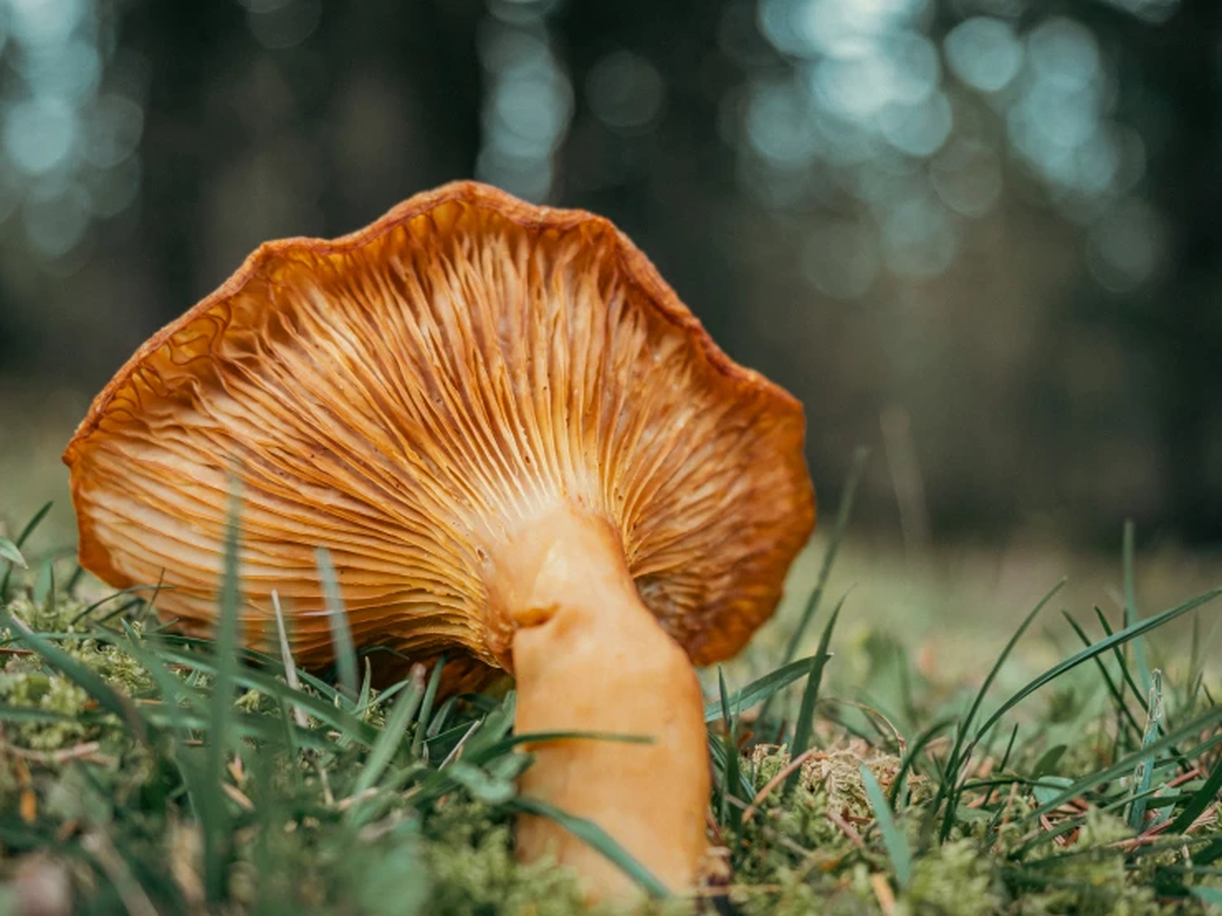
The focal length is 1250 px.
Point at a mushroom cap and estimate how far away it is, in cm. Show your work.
Location: (442, 434)
Edge pixels: (71, 440), (799, 434)
Apparent size = √((799 − 71)² + (440 − 434)²) = 728 px
Actual size ≈ 9.5 cm
Distance from the camera = focal length × actual size / apparent size = 1250 × 9.5 / 728 = 16.3 cm
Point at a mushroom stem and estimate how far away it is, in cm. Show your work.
Location: (604, 695)
Edge pixels: (551, 513), (637, 890)
Apparent size = √((637 − 551)² + (890 − 513)²) = 387 px
Actual size ≈ 4.2 cm
Distance from the camera = focal length × actual size / apparent size = 1250 × 4.2 / 387 = 13.6 cm
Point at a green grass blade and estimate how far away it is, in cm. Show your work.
Location: (222, 715)
Edge pixels: (212, 900), (235, 480)
Apparent size = √((235 − 212)² + (900 − 480)²) = 421 px
Actual size ≈ 3.6 cm
Distance from the camera = focal length × actual size / apparent size = 1250 × 3.6 / 421 = 10.7 cm
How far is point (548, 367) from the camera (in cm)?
16.5
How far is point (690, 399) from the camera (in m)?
0.18
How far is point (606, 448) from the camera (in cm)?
16.8
